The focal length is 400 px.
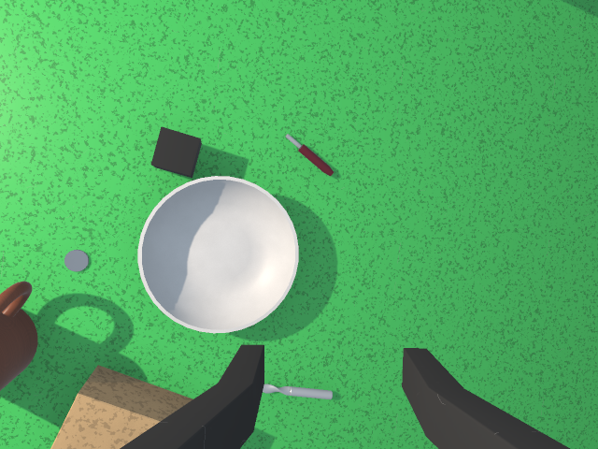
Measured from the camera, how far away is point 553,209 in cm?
45.6

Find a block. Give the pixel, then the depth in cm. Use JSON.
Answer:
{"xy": [177, 152], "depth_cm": 33.8}

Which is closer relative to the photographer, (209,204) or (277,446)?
(209,204)

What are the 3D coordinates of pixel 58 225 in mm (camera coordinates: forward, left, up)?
(352, 211, -1)

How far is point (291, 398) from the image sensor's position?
404 millimetres

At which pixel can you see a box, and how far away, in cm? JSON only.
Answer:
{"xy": [114, 411], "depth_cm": 31.6}

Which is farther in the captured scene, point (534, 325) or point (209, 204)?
point (534, 325)

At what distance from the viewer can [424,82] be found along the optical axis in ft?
1.364

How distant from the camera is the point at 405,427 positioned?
1.420 ft

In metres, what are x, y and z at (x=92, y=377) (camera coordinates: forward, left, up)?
(0.340, 0.175, -0.129)

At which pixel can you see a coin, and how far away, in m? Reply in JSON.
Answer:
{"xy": [77, 260], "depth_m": 0.355}

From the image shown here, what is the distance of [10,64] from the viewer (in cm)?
33.8

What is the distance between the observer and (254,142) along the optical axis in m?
0.383

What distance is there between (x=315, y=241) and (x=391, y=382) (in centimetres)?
17.2

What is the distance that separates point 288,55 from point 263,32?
3.1cm

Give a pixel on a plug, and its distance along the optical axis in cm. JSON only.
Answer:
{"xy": [311, 156], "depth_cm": 38.7}

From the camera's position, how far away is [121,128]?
0.358m

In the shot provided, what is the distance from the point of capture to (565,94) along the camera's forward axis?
452mm

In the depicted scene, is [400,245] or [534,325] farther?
[534,325]

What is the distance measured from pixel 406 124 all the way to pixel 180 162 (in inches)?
9.04

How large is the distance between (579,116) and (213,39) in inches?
16.16

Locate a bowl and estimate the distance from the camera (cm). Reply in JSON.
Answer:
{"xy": [218, 254], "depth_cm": 37.8}
